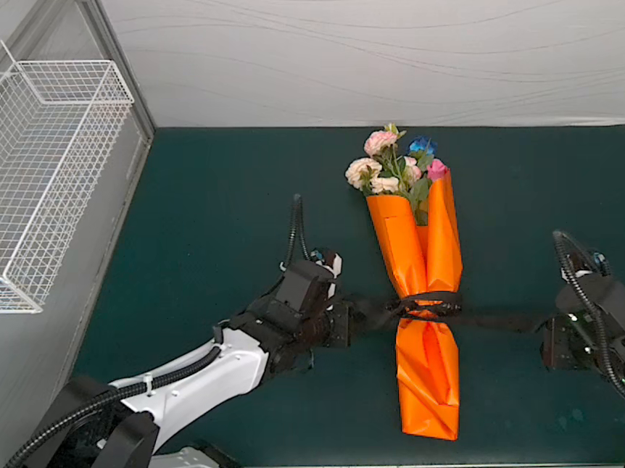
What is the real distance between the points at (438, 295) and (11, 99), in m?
0.72
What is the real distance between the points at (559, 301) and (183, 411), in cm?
39.7
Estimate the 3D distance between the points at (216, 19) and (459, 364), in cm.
78.0
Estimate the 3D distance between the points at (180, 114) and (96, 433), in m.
0.88
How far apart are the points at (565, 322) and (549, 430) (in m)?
0.36
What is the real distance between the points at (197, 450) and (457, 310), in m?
0.45
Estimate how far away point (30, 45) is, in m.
0.81
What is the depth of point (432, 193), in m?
0.95
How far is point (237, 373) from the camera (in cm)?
57.0
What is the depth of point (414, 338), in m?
0.85
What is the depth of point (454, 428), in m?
0.79
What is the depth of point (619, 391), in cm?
52.1
